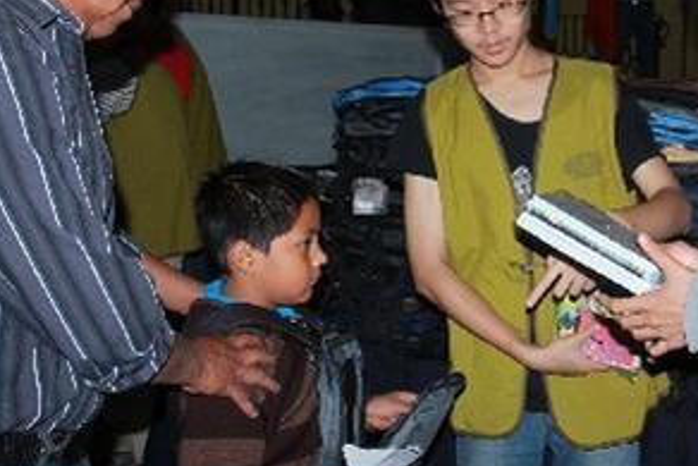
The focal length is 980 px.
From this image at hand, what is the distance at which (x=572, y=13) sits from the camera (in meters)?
14.6

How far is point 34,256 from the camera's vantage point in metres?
1.36

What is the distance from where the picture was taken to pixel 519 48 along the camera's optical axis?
82.7 inches

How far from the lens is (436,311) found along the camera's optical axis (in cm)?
278

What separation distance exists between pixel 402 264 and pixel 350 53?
500cm

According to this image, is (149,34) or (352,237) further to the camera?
(149,34)

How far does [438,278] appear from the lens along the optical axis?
84.0 inches

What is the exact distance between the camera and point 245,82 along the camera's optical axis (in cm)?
663

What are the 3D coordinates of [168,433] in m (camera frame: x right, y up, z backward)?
(-0.60, -0.68, -3.43)

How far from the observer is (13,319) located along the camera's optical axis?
58.0 inches

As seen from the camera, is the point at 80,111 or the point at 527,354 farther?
the point at 527,354

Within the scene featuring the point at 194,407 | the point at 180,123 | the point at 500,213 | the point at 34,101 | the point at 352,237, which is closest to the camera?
the point at 34,101

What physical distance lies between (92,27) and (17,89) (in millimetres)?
259

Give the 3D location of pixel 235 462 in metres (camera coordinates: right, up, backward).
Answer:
(-0.19, -0.40, -1.74)

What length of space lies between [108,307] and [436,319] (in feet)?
4.96

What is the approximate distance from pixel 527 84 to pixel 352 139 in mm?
918

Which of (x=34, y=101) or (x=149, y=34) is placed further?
(x=149, y=34)

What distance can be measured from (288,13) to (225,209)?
1437 centimetres

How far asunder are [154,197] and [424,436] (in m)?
2.36

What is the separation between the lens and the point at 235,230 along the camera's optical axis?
1.94m

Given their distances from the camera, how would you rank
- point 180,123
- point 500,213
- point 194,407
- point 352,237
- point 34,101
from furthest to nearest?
1. point 180,123
2. point 352,237
3. point 500,213
4. point 194,407
5. point 34,101

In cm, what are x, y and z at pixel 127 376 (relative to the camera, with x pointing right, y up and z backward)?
(-32, -21, -148)

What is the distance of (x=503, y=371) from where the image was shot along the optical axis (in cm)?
208
